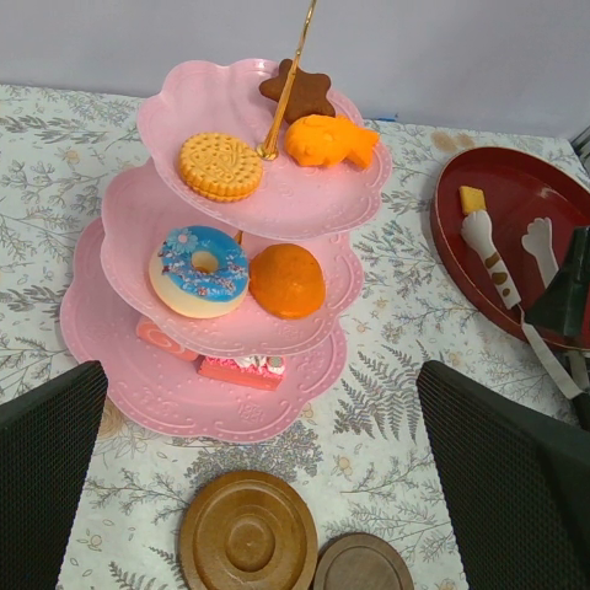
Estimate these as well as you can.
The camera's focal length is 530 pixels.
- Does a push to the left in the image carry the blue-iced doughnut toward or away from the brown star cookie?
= away from
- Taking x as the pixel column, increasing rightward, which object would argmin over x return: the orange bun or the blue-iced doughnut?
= the blue-iced doughnut
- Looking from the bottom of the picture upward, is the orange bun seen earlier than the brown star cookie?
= yes
